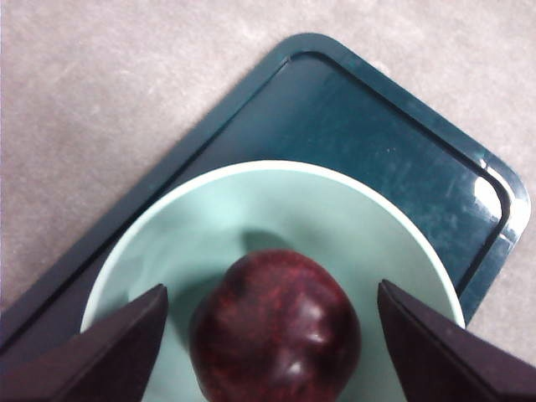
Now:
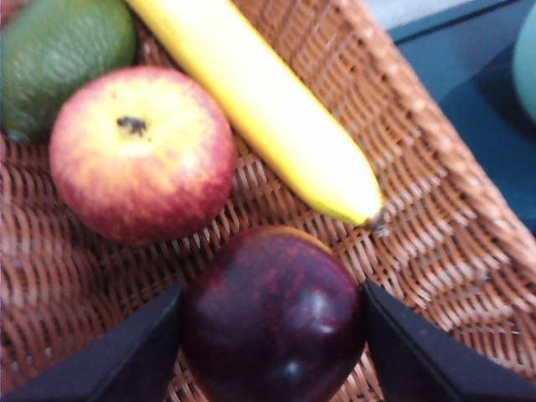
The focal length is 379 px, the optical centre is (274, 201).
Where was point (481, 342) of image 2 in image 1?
out of view
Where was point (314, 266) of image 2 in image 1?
moved
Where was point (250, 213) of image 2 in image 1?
out of view
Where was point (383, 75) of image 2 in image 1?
out of view
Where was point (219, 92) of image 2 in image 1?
out of view
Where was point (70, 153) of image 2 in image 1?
out of view
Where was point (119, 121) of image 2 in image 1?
out of view
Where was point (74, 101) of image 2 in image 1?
out of view
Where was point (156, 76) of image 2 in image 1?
out of view
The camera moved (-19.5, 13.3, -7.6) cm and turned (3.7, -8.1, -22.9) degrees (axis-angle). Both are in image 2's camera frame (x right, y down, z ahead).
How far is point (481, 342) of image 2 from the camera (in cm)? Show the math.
In image 1: out of view, so can't triangulate
Depth by eye: about 16.3 cm
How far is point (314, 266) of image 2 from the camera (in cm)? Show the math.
In image 1: it moved, so can't triangulate
Depth by eye: about 11.1 cm
